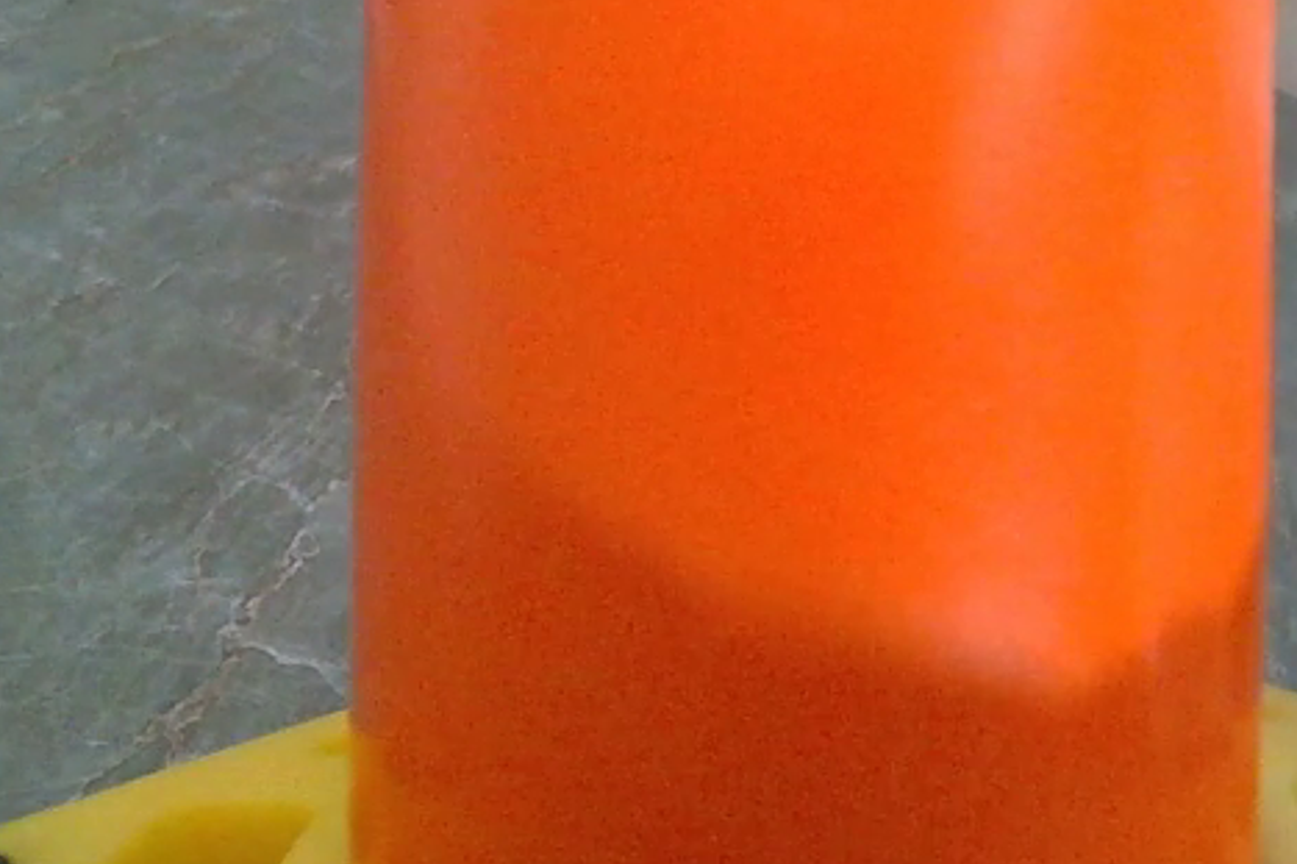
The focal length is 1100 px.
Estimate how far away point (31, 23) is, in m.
0.335
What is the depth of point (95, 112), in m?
0.311
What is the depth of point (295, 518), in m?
0.228
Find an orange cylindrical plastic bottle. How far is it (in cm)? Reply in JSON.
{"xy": [817, 276], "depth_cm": 5.0}
